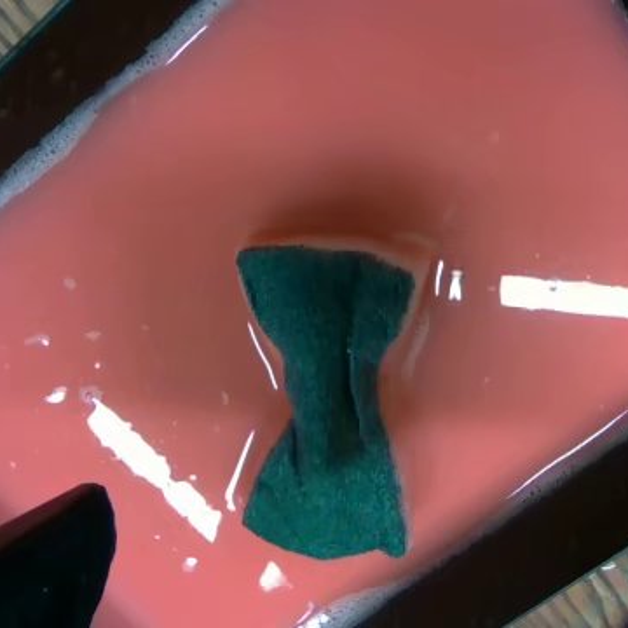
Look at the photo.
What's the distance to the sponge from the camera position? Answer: 5.7 in
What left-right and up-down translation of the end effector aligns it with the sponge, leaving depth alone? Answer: Left 0.6 in / up 0.6 in
